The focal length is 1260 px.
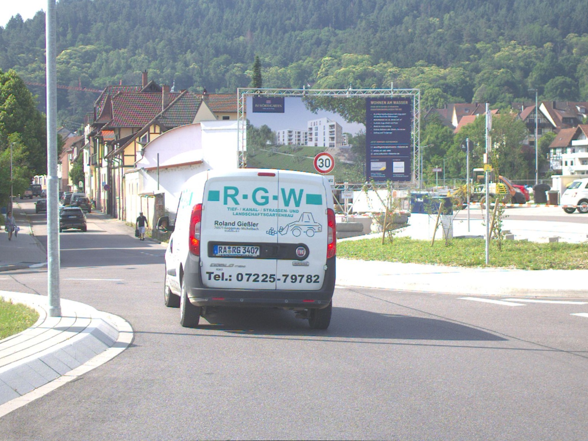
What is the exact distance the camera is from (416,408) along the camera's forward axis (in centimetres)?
918

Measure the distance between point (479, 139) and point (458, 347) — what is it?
78.5ft

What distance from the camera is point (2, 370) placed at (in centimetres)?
972

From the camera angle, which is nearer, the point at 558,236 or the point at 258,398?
the point at 258,398

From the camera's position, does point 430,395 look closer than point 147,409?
No

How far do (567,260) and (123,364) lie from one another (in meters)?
16.3

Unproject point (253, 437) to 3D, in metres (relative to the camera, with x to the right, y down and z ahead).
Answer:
(-0.25, 1.37, 7.97)

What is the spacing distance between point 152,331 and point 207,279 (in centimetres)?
96

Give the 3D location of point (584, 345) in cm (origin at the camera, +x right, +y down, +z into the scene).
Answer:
(323, 138, 1403)

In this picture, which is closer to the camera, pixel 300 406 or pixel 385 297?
pixel 300 406

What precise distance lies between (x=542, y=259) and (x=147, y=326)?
13246 mm

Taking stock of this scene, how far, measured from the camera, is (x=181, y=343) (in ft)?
42.7

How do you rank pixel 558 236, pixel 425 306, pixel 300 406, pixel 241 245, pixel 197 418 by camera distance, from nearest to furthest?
pixel 197 418
pixel 300 406
pixel 241 245
pixel 425 306
pixel 558 236

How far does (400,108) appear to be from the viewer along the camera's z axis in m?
45.3

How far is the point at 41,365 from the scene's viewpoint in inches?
398

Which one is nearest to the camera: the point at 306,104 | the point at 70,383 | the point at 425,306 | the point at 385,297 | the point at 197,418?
the point at 197,418

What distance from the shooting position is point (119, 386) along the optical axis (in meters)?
9.85

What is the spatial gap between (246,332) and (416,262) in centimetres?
1232

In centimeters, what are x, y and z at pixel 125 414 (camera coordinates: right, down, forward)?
(-116, 133, 869)

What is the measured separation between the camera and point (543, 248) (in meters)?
28.3

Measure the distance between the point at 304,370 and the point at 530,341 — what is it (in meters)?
3.94

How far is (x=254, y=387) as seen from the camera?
10239mm

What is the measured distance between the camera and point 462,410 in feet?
30.4
